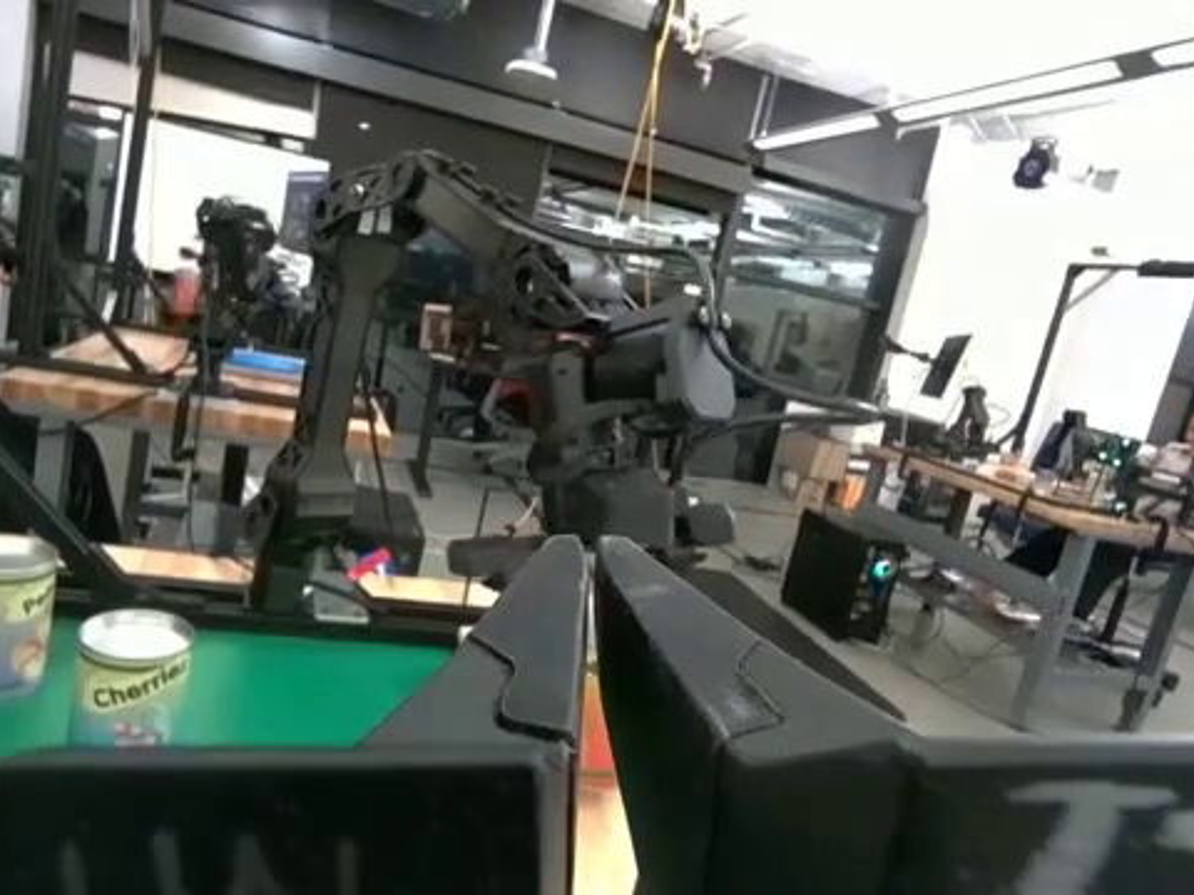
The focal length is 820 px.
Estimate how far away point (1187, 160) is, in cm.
380.1
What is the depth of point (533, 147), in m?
4.693
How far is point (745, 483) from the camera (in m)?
5.688
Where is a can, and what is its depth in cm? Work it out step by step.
Position in the image: (138, 642)
Endpoints: (81, 673), (184, 685)
Size in the image = sqrt((184 - 81)^2 + (685 - 673)^2) = 104 px
True size: about 5.9 cm
Distance = focal length * true size / size in the image = 820 * 5.9 / 104 = 46.5 cm
